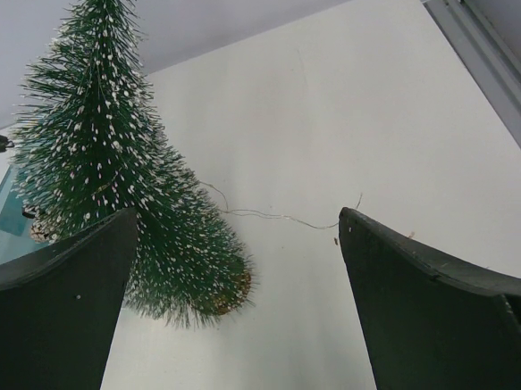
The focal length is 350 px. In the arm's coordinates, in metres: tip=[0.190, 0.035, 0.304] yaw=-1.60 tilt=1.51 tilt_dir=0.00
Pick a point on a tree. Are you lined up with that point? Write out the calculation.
Tree: pixel (100, 157)
Where the gripper would land, going straight down: (340, 340)
Error right in the image ≈ -0.056 m
Error up in the image ≈ 0.027 m
Image right, in the arm's axes = (cos(yaw), sin(yaw)) = (cos(-1.60), sin(-1.60)) = (-0.029, -1.000)
Image up, in the arm's axes = (-sin(yaw), cos(yaw)) = (1.000, -0.029)
Move = error right * image right + error up * image up = -0.056 * (-0.029, -1.000) + 0.027 * (1.000, -0.029) = (0.029, 0.055) m
Target = tip + move = (0.190, 0.035) + (0.029, 0.055) = (0.219, 0.090) m
Length of the move = sqrt(0.029^2 + 0.055^2) = 0.062 m
Lined up (within 0.02 m)? 0.062 >= 0.02, so no
